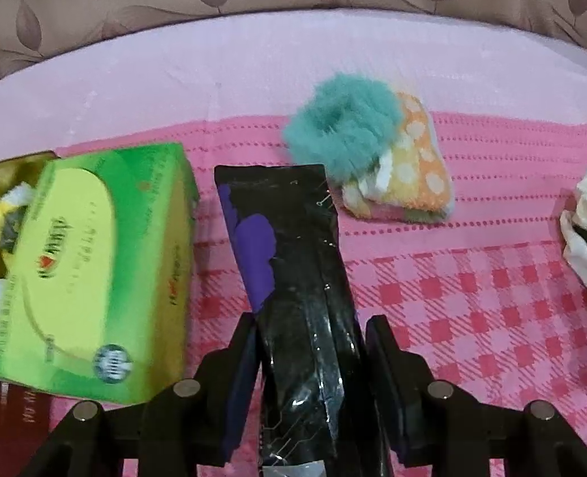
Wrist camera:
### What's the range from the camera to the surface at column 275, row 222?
About 12.6 cm from the camera.

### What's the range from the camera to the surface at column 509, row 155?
About 24.6 cm from the camera.

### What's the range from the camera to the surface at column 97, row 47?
About 35.8 cm from the camera.

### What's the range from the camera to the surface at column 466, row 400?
About 6.8 cm from the camera.

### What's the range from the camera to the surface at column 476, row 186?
About 23.0 cm from the camera.

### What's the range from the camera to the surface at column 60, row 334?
About 11.9 cm from the camera.

